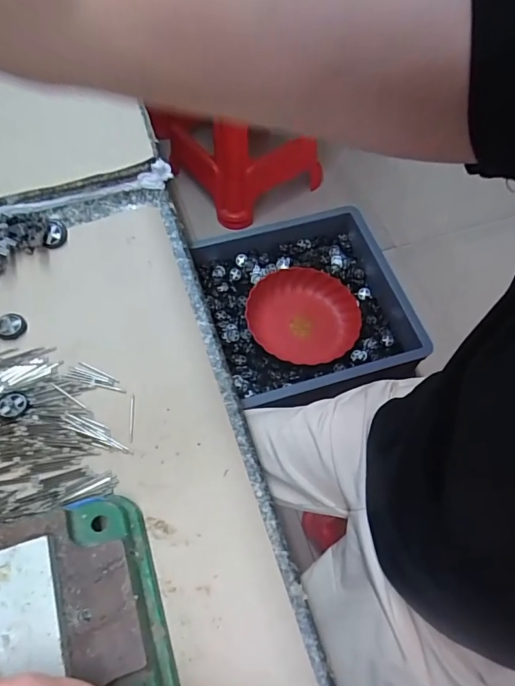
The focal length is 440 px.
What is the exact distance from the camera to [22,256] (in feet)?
1.594

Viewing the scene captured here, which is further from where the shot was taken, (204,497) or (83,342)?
(83,342)

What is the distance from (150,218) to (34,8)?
1.201 ft

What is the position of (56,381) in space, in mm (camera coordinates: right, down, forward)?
(-180, 37, 406)

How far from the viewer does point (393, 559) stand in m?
0.435

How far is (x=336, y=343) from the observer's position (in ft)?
3.085

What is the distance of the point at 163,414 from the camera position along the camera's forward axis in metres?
0.387

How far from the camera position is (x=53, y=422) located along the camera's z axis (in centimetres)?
38.2

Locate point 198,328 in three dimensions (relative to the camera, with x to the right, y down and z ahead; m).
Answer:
(-0.056, -0.011, 0.438)

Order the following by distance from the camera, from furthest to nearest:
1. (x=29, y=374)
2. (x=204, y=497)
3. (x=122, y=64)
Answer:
1. (x=29, y=374)
2. (x=204, y=497)
3. (x=122, y=64)

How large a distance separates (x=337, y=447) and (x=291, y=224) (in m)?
0.612

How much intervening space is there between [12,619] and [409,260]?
4.605 ft

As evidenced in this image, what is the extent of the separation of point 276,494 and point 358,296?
556 millimetres

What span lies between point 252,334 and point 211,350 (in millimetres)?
491

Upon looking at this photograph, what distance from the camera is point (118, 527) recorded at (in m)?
0.310

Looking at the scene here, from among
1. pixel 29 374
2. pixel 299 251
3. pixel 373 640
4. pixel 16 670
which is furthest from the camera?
pixel 299 251

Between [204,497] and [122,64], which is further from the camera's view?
[204,497]

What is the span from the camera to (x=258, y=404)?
796 mm

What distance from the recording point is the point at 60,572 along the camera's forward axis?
283 mm

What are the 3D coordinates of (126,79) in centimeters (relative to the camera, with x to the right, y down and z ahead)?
(-4.5, -9.0, 17.2)

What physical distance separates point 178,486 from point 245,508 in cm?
5.8

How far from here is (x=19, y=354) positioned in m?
0.424

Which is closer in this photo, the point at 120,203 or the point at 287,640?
the point at 287,640
